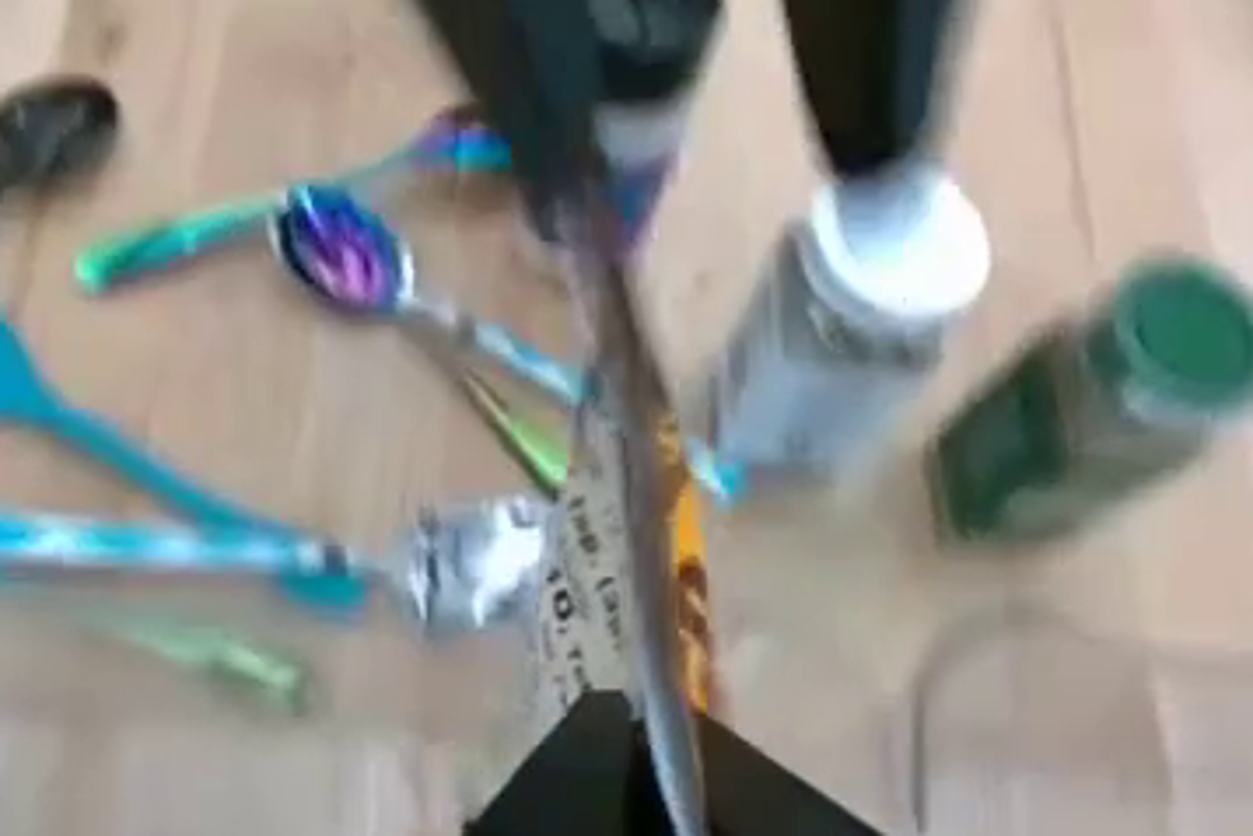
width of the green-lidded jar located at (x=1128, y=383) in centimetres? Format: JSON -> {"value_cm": 4.8}
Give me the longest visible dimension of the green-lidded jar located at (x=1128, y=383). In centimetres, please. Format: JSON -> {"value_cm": 11.0}
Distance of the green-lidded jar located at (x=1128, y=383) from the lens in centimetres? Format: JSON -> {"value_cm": 28.2}
